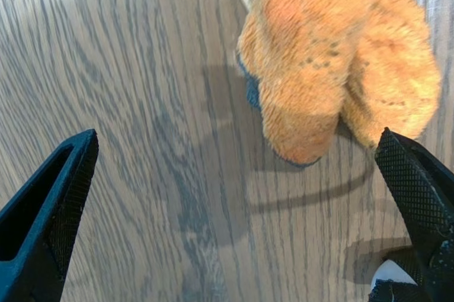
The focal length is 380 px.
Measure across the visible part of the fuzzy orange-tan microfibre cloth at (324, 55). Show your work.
Real size ≈ 8.2 cm
Endpoints: (239, 55), (432, 55)
Size in the image = 432 − 239 = 193 px
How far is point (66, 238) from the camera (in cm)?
9.4
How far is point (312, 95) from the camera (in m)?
0.141
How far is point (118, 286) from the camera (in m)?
0.274
